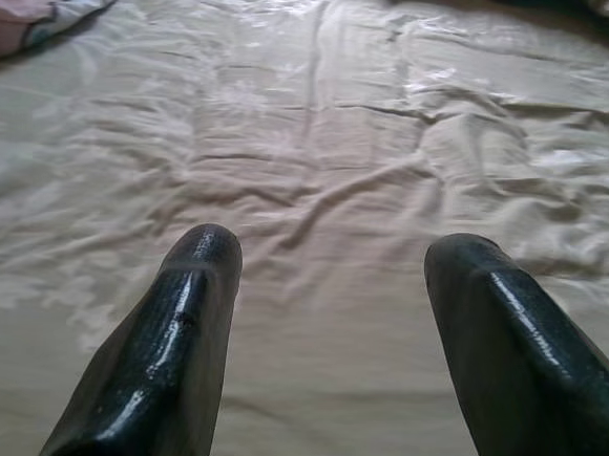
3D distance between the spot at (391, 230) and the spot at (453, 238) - 317 mm
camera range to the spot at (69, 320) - 303 mm
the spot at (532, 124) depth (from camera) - 600 mm
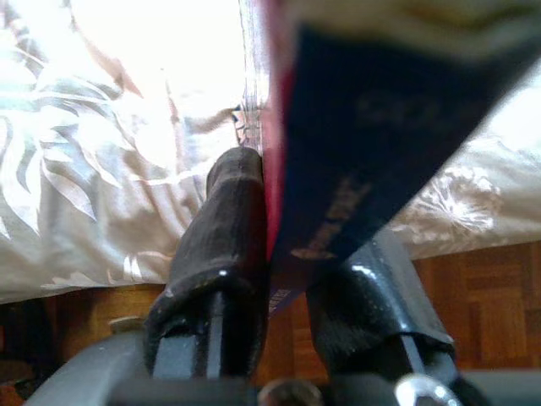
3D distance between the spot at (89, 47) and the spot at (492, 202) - 365 mm
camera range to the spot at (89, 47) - 253 mm
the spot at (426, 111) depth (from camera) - 43 mm
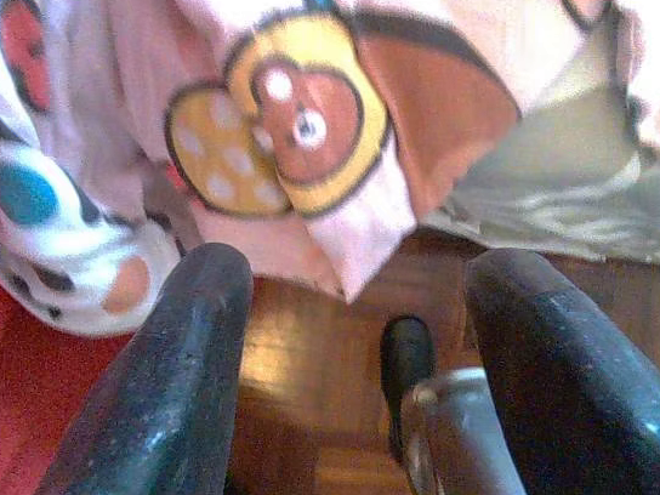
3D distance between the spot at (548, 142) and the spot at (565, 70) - 42 mm
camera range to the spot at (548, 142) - 270 mm
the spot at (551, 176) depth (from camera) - 291 mm
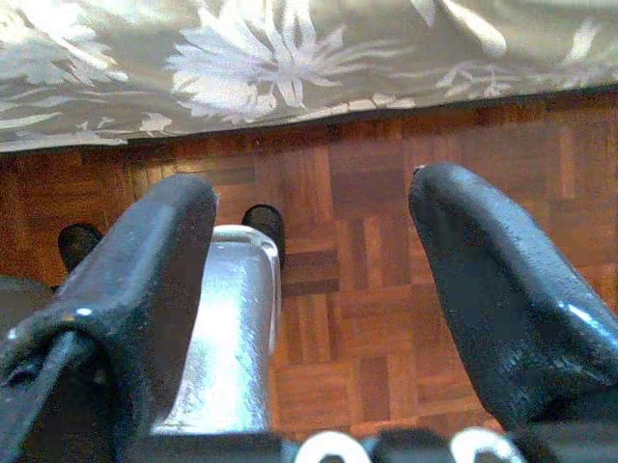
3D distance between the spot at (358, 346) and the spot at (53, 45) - 636 mm
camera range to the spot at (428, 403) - 743 mm
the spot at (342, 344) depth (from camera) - 718 mm
